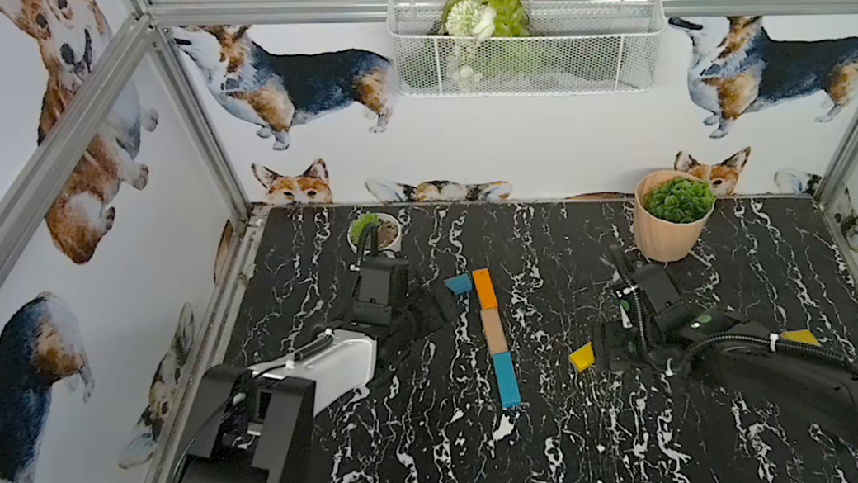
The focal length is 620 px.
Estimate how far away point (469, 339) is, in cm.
103.6
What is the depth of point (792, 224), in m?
1.210
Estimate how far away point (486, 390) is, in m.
0.976
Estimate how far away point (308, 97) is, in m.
1.084
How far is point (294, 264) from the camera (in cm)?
114.9
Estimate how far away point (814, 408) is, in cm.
54.1
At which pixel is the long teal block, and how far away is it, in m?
(511, 396), 0.962 m
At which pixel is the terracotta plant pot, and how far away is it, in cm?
(671, 210), 107.7 cm
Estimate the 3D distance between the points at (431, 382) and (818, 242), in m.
0.776
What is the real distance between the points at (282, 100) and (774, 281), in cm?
93.7
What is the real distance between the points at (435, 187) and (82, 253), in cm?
62.5
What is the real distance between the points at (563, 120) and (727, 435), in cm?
60.5
